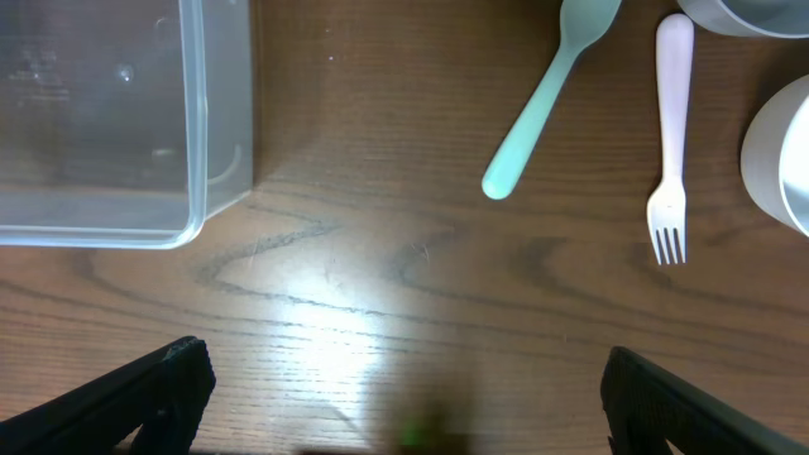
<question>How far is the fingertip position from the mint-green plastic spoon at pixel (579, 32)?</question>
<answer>Roughly 248 millimeters</answer>
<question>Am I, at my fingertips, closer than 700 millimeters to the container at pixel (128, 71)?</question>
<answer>Yes</answer>
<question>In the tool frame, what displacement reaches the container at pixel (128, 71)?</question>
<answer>183 millimeters left, 53 millimeters up and 216 millimeters forward</answer>
